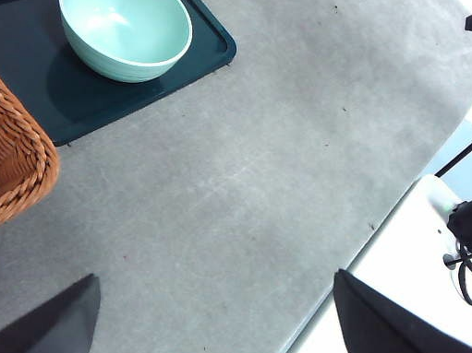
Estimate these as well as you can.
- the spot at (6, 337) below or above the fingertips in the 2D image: below
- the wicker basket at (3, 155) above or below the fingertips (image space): above
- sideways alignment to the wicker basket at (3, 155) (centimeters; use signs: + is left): 15.8
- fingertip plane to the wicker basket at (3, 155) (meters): 0.190
